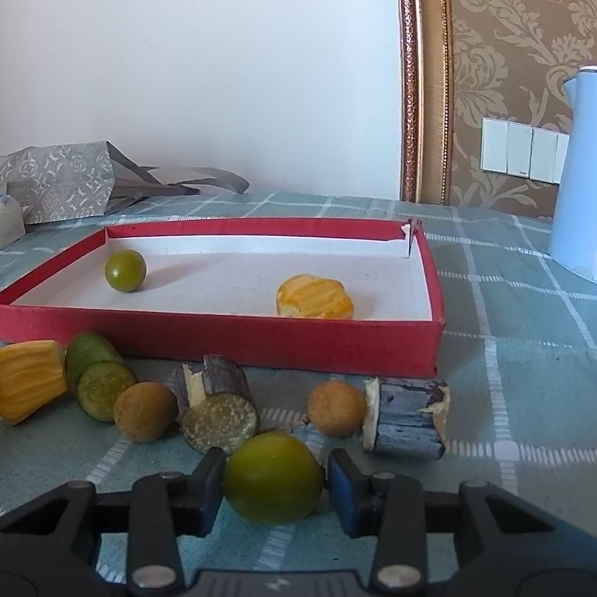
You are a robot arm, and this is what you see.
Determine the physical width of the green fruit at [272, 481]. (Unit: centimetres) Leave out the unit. 3.0
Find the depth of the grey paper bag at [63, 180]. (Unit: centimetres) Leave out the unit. 56.1
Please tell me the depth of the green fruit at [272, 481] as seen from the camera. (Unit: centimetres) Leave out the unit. 12.3
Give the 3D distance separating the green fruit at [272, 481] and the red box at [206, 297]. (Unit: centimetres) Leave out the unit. 21.5
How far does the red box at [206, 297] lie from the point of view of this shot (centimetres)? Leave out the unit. 31.5
